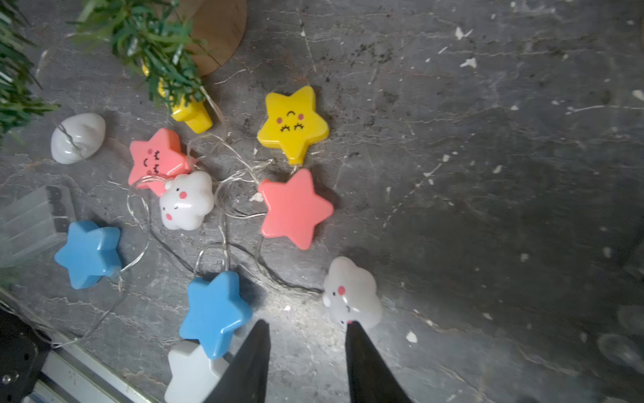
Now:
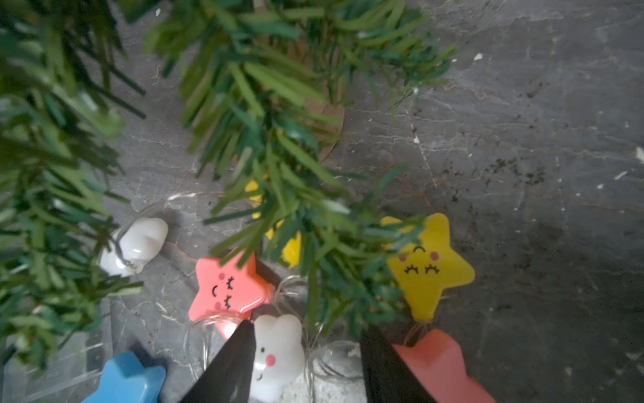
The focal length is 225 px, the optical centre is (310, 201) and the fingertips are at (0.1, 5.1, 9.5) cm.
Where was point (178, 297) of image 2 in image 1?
[123, 178]
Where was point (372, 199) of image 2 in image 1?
[268, 86]
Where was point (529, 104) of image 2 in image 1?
out of view
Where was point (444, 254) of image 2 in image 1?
[308, 114]
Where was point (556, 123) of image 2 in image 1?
[406, 11]
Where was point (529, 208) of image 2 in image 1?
[378, 81]
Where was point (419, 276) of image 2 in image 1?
[290, 133]
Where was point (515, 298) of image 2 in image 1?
[361, 147]
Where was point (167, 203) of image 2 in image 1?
[105, 106]
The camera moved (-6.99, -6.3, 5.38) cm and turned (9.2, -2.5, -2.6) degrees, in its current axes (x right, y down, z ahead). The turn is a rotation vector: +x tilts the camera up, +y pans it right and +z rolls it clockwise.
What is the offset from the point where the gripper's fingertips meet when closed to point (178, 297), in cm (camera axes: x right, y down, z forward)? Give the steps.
In image 1: (123, 178)
Lens distortion: small, but non-square pixels can throw off triangulation
Estimated depth ≈ 17.5 cm
Right of the camera ≈ -10.2 cm
Down from the camera ≈ 6.9 cm
Offset = (right, down, depth) - fingertips = (-10.2, 6.9, 17.5) - (0.1, 5.1, 9.5) = (-10.3, 1.8, 8.0) cm
Would the fingertips close on that exact spot? no
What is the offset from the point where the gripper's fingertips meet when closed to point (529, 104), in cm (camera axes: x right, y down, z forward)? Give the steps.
In image 1: out of view, so can't triangulate
Estimated depth ≈ 15.5 cm
Right of the camera ≈ 15.1 cm
Down from the camera ≈ -6.2 cm
Offset = (right, down, depth) - fingertips = (15.1, -6.2, 15.5) - (0.1, 5.1, 9.5) = (15.0, -11.3, 6.0) cm
Would the fingertips close on that exact spot? no
